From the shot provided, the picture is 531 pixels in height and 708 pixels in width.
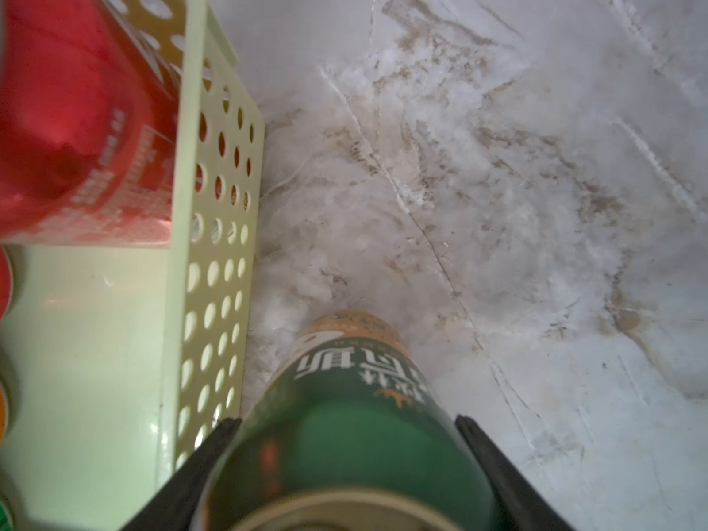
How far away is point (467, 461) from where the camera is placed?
2.58 inches

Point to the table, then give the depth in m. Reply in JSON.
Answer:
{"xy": [527, 207], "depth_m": 0.162}

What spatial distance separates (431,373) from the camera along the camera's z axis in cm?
16.6

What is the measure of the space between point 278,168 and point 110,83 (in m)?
0.101

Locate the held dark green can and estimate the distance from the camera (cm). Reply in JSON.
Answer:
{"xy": [344, 440], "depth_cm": 5.8}

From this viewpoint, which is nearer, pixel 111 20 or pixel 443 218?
pixel 111 20

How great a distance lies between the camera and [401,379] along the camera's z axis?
3.13 inches

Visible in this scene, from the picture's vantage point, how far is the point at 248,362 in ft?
0.548

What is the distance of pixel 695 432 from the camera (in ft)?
0.544

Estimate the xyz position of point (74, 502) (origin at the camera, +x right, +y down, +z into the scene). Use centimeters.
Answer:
(-16.2, 12.8, 17.0)

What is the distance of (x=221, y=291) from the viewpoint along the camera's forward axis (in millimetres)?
116

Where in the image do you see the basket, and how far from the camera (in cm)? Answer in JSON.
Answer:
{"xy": [215, 285], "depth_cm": 10.6}

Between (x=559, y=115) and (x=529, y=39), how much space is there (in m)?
0.040

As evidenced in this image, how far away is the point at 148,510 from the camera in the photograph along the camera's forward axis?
0.203 feet

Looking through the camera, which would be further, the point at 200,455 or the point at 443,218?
the point at 443,218

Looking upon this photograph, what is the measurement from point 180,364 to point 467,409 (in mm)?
148

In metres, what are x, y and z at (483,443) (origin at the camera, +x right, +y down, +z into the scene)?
(0.035, 0.045, 0.082)

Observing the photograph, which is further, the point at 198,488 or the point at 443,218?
the point at 443,218

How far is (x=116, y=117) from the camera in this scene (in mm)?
64
